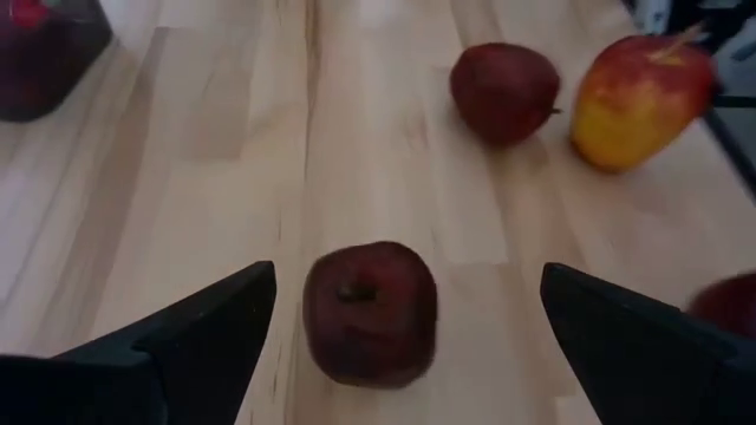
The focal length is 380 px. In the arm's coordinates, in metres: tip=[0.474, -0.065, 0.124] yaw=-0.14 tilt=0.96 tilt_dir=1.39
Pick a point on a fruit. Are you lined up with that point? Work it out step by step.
Fruit: at (369, 306)
Where the gripper would land if it went straight down: (400, 335)
Offset right in the picture ~ -0.013 m
Offset up in the picture ~ 0.011 m
Picture right, in the arm's axes = (cos(yaw), sin(yaw)) = (cos(-0.14), sin(-0.14)) = (0.990, -0.140)
Picture up, in the arm's axes = (-sin(yaw), cos(yaw)) = (0.140, 0.990)
Move = offset right * picture right + offset up * picture up = -0.013 * (0.990, -0.140) + 0.011 * (0.140, 0.990) = (-0.011, 0.013) m
New position = tip + move = (0.474, -0.065) + (-0.011, 0.013) = (0.463, -0.052) m
Length of the move = sqrt((-0.011)**2 + 0.013**2) = 0.017 m
Lined up (within 0.02 m)? 0.017 < 0.02, so yes
